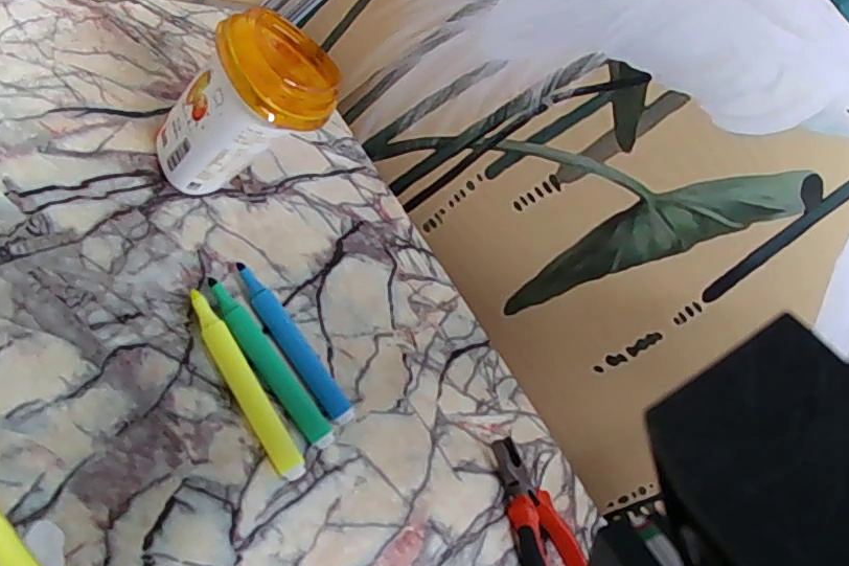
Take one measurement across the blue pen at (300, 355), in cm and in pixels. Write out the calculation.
Physical size ~ 12.2 cm
Opposite edges: (237, 263), (346, 421)
Size in pixels = sqrt((346 - 237)**2 + (421 - 263)**2) = 192 px
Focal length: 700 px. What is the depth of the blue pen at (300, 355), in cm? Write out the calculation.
Distance from the camera = focal length * physical size / size in pixels = 700 * 12.2 / 192 = 44.5 cm
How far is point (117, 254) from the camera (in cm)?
35.3
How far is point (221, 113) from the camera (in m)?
0.376
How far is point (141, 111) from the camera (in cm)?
42.1
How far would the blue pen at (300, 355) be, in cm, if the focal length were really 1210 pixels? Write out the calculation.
Distance from the camera = focal length * physical size / size in pixels = 1210 * 12.2 / 192 = 76.9 cm
